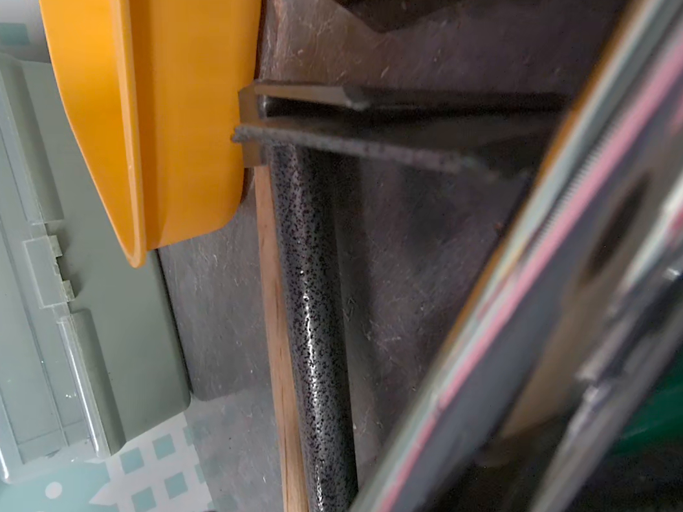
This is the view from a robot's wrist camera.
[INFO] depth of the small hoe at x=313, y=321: 6.5 inches.
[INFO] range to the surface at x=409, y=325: 7.0 inches.
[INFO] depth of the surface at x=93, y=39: 14.4 inches.
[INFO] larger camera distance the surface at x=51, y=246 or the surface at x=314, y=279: The surface at x=51, y=246.
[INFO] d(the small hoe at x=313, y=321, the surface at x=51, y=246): 15.9 inches.
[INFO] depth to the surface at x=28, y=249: 17.3 inches.
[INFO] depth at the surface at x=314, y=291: 6.4 inches.
